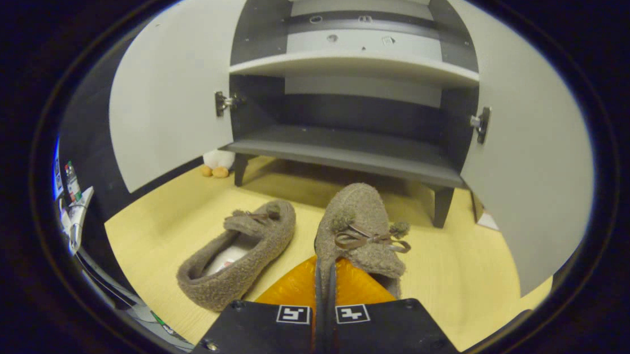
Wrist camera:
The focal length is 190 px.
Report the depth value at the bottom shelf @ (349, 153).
approximately 30.3 centimeters
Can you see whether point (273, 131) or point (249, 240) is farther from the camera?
point (273, 131)
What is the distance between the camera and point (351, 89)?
approximately 46.0 centimeters
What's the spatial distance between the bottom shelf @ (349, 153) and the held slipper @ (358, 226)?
approximately 18.3 centimeters
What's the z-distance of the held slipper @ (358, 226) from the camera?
approximately 14.7 centimeters
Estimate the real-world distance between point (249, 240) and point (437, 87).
approximately 54.1 centimeters
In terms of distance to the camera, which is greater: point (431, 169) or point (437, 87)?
point (437, 87)
